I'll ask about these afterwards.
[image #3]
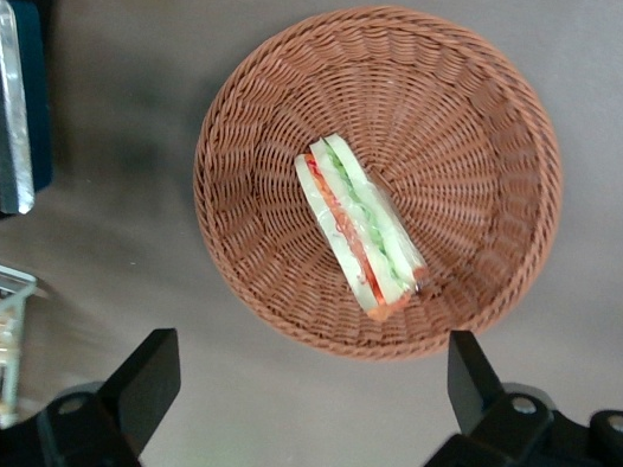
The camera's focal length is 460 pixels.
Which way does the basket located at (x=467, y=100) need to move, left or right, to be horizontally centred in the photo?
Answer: Left.
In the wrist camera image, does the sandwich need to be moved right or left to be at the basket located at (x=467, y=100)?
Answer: Right.
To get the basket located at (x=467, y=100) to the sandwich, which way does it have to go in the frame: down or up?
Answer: Down.
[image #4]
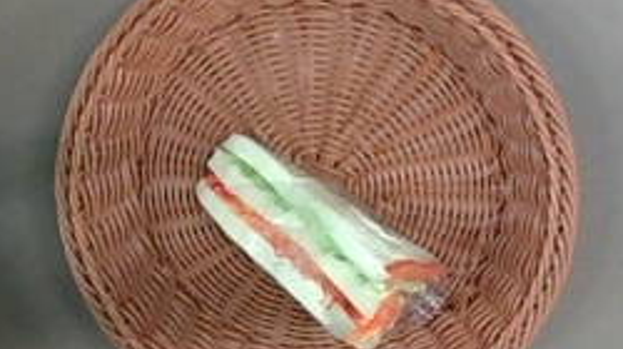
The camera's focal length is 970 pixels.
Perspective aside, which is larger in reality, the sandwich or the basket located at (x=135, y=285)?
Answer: The basket.
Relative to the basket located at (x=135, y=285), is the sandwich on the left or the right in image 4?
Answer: Right.
